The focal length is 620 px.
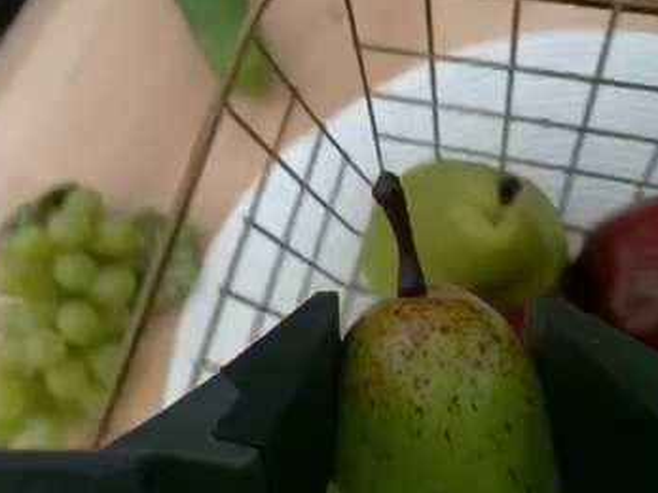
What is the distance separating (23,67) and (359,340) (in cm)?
36.2

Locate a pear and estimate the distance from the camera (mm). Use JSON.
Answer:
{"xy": [440, 423], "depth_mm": 82}

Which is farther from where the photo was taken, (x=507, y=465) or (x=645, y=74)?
(x=645, y=74)

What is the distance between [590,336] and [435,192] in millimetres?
133

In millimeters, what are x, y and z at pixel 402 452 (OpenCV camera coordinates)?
(10, 27, 83)

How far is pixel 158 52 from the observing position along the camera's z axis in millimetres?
359

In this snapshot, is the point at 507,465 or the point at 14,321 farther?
the point at 14,321

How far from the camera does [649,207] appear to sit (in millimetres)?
209

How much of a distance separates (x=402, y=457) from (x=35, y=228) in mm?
249

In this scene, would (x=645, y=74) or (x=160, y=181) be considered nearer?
(x=645, y=74)

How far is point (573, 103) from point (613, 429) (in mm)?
251

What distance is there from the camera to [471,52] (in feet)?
1.016

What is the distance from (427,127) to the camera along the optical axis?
303 millimetres

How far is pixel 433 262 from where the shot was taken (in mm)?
210

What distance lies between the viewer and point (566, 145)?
0.284 meters

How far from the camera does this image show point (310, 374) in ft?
0.256

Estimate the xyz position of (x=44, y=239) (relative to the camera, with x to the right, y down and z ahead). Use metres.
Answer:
(-0.125, -0.003, 0.282)

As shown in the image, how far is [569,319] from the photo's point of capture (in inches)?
3.55
